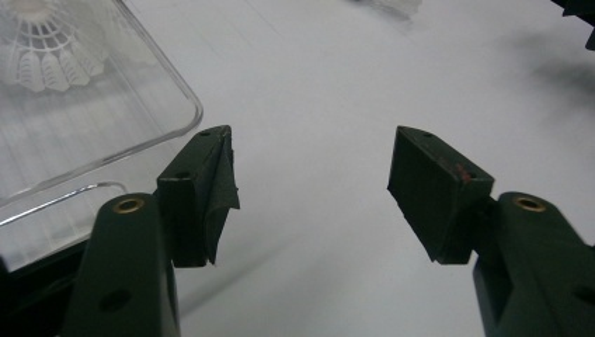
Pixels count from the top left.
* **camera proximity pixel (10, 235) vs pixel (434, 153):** pixel (434, 153)
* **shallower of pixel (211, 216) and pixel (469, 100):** pixel (211, 216)
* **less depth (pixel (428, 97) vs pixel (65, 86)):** pixel (65, 86)
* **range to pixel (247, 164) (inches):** 7.5
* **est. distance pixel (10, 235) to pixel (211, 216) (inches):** 5.0
